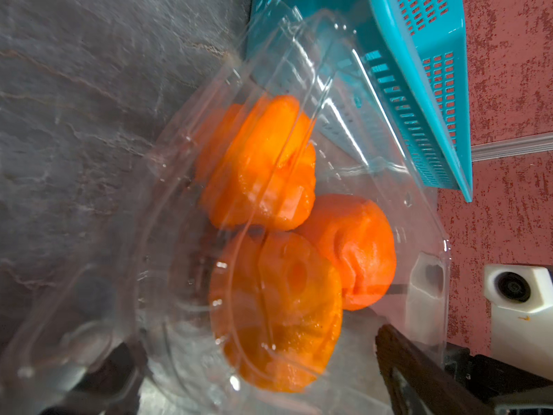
The surface at (33, 388) is at a depth of 8.5 centimeters.
The range from the camera to the surface at (26, 317) is 8.4 centimeters.
The depth of the surface at (125, 44) is 11.3 centimeters.
In terms of distance to the camera, between the surface at (501, 250) and the surface at (125, 18) the larger belongs to the surface at (501, 250).
The surface at (39, 164) lies at roughly 8.9 centimeters from the camera.
